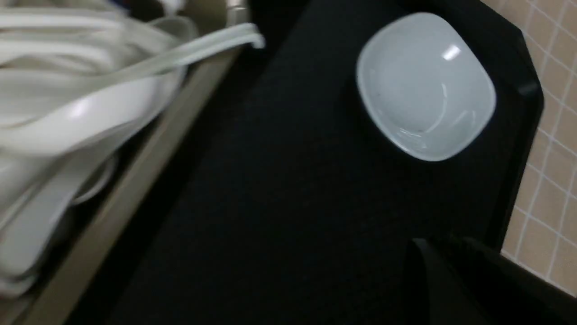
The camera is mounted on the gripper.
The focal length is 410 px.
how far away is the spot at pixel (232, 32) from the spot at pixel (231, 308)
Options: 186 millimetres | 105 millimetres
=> 186 millimetres
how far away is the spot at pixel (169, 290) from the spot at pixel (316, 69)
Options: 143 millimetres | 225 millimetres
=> 225 millimetres
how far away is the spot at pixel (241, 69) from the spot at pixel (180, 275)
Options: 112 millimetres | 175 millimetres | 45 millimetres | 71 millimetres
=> 175 millimetres
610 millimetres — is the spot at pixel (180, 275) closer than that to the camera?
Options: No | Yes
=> Yes
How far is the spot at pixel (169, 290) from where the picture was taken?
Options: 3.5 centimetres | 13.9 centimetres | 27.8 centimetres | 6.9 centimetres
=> 27.8 centimetres
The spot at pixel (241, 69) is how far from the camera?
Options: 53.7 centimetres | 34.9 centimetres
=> 34.9 centimetres
